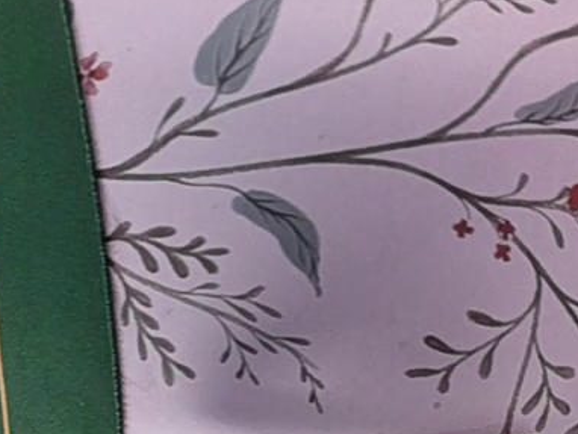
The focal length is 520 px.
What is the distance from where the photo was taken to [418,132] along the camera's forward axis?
0.357 feet

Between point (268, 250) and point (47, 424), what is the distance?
0.254 feet

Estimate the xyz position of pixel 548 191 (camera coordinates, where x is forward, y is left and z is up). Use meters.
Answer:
(0.106, -0.058, 0.006)

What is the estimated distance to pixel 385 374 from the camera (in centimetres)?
11.1

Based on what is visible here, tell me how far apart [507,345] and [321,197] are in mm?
54

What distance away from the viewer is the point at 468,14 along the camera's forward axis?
107 millimetres

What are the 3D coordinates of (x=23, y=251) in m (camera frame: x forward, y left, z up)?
(0.119, 0.068, -0.008)

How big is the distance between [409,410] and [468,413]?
0.047 feet

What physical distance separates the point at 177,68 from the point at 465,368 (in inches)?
3.75

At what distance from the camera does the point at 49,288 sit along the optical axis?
119mm

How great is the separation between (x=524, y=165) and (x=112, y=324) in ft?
0.336

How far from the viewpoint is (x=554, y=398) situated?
4.19 inches

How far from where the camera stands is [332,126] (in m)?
0.111

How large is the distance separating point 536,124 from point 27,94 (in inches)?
4.85

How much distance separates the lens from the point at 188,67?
0.376ft

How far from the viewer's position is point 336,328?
112 millimetres

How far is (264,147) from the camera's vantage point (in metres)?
0.113

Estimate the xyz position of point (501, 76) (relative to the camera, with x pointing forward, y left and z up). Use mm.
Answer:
(106, -47, 32)
